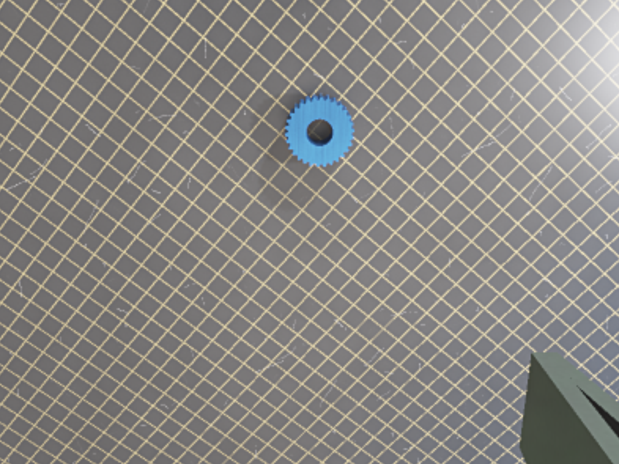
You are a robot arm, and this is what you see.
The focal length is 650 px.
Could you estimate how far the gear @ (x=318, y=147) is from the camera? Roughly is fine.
0.35 meters
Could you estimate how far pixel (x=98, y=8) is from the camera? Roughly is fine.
0.34 meters
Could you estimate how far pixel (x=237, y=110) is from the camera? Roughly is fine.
0.36 meters
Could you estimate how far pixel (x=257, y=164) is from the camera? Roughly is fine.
0.37 meters
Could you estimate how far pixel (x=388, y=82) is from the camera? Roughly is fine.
0.35 meters
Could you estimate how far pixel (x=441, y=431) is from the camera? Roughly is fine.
0.42 meters
